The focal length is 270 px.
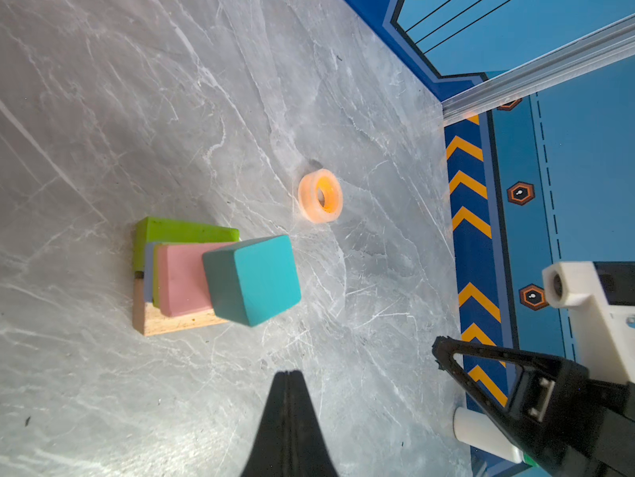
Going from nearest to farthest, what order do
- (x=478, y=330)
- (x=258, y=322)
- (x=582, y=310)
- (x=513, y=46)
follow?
(x=258, y=322) < (x=582, y=310) < (x=513, y=46) < (x=478, y=330)

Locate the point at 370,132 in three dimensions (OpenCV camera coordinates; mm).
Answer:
(74, -143, 393)

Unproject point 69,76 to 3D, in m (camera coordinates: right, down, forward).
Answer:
(-0.149, -0.091, 0.143)

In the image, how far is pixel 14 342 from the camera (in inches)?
4.69

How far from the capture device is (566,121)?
1.864ft

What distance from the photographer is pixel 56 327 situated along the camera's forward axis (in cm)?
13.1

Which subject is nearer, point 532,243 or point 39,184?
point 39,184

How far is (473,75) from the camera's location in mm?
609

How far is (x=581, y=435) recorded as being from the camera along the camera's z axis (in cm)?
19.4

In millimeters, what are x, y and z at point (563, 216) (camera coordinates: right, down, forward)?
(462, -40, 561)

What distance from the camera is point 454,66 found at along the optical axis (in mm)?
578

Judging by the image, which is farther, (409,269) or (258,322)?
(409,269)

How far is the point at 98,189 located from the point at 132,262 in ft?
0.152

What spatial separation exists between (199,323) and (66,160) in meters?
0.119

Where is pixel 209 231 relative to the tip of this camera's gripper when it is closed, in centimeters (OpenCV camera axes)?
(-6.0, -5.4, 7.6)

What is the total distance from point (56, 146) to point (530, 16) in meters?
0.678

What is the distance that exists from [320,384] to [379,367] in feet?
0.367

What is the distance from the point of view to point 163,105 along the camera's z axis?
7.17 inches

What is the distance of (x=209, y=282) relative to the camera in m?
0.118

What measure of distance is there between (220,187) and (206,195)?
0.014m

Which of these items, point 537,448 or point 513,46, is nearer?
point 537,448

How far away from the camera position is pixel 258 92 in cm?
24.8

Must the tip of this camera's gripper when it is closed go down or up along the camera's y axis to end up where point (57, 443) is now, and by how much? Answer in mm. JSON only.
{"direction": "down", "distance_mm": 53}

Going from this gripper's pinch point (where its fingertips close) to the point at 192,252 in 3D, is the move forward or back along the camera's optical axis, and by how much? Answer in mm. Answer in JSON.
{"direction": "forward", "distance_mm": 21}

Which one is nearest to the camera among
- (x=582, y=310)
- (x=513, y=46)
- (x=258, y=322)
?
(x=258, y=322)

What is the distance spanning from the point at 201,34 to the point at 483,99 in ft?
2.119

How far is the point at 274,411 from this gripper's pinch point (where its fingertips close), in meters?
0.022
